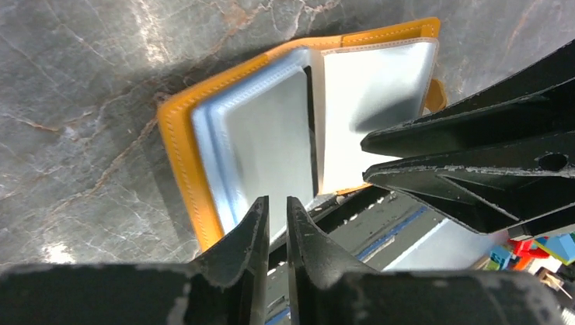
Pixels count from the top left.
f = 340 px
> what is distance of point x=148, y=31 to the camera
In mm, please. Reply in plain English.
It's roughly 120mm from the lens.
> which is nearer, point x=411, y=42 or point x=25, y=13
Reply in plain English.
That's point x=25, y=13.
> please estimate depth for point x=340, y=23
In mm, please. Reply in plain English.
I'd say 174mm.
> What distance is point x=510, y=81 from the camera at (mm)? Reply in plain English.
About 164mm from the camera.
> Looking at this photo, what's the depth of point x=213, y=38 (mm)? Reply in plain English.
I'd say 136mm.
> i need the depth for point x=226, y=34
In mm, please. Reply in plain English.
About 138mm.
> What's the length of the vector from point x=340, y=23 to point x=411, y=42 (mm)? Reply in plain English.
Just about 38mm.
